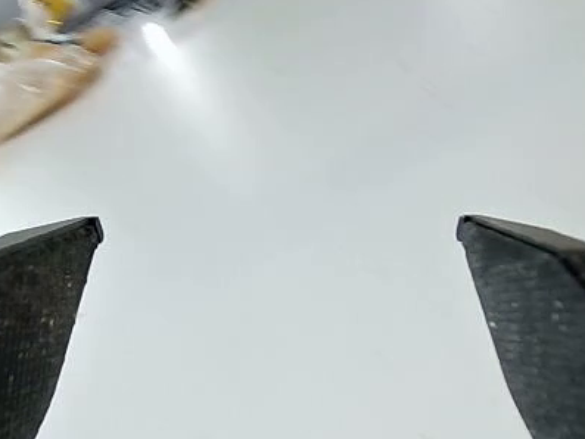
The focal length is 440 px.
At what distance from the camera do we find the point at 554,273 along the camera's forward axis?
0.069 metres

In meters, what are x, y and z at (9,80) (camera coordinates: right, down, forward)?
(-0.321, -0.158, 0.482)

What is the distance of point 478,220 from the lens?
95mm

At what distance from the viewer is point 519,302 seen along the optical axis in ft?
0.257

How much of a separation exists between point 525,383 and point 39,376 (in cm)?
8.1

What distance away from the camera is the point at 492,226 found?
0.089 metres

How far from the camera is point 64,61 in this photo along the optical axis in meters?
0.492

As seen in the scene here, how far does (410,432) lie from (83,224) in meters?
0.112

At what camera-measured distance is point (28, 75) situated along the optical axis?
482mm

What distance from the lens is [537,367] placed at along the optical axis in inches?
2.93

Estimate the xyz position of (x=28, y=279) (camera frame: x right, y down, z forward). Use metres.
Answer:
(-0.043, 0.010, 0.071)

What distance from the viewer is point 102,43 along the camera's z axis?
0.585m

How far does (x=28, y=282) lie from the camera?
7.1cm

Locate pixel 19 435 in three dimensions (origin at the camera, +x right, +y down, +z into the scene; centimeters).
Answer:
(-4.2, 3.3, 6.8)
